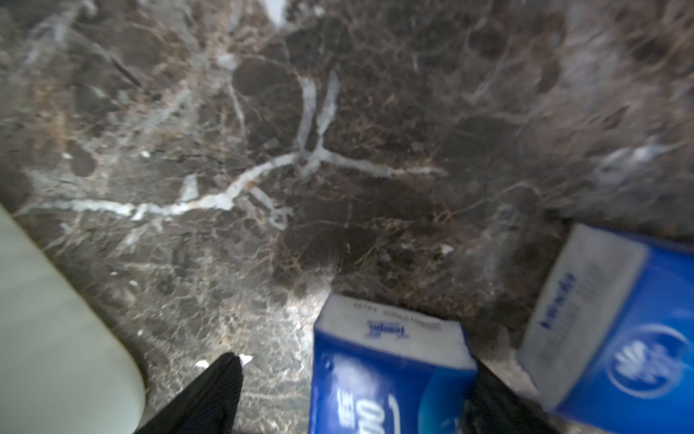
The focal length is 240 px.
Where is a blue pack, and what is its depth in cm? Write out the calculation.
Position in the image: (387, 375)
Endpoints: (313, 363), (477, 372)
Apparent size = sqrt((477 - 313)^2 + (372 - 363)^2) = 164 px
Physical size ≈ 5.2 cm
Depth = focal length * physical size / apparent size = 240 * 5.2 / 164 = 7.6 cm
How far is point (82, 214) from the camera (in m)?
0.123
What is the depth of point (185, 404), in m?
0.066
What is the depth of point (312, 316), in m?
0.111
